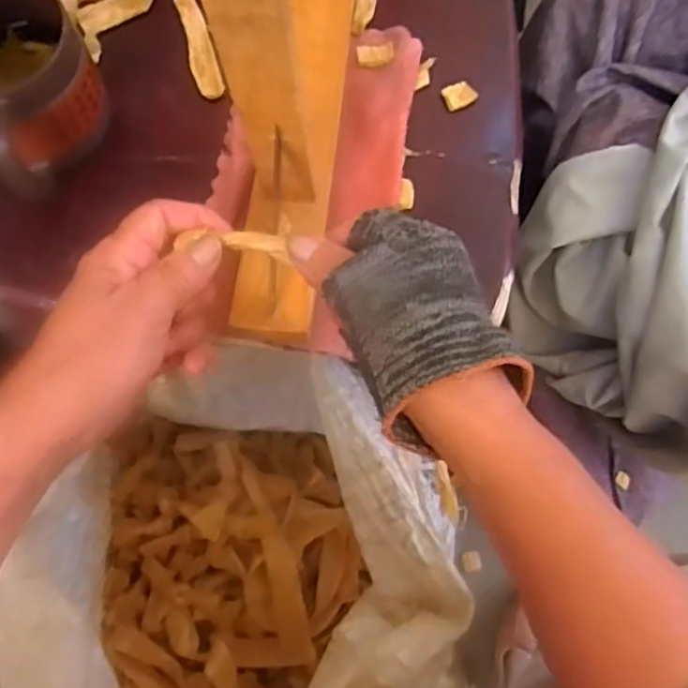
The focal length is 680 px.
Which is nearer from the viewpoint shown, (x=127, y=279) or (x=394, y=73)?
(x=127, y=279)

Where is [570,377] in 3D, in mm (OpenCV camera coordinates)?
(200, 29, 602)

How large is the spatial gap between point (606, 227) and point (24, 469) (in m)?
0.439

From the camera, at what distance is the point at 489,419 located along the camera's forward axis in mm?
273

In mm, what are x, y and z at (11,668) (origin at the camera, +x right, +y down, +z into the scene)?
(-187, 183, 383)

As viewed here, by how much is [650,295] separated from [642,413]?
0.104 m

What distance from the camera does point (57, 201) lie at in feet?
1.427

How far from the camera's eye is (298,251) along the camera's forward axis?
0.316m

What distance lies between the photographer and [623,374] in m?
0.544

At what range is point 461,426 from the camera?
0.275 meters

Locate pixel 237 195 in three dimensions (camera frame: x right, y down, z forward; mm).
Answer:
(-66, -92, 419)

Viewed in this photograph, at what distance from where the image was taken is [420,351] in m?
0.277

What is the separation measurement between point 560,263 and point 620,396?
12.5cm

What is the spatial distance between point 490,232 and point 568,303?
17.8 centimetres

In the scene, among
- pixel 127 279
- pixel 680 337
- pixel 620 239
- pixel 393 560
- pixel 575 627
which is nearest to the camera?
pixel 575 627

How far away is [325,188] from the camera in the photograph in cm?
41.7

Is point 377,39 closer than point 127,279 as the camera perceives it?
No

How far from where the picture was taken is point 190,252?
32.5 cm

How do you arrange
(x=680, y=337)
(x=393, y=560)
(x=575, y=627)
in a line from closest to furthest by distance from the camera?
(x=575, y=627) → (x=393, y=560) → (x=680, y=337)

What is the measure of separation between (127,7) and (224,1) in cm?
25.9

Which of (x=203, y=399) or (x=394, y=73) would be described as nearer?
(x=394, y=73)

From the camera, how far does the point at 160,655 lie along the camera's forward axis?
21.98 inches

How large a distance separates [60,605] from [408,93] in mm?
386
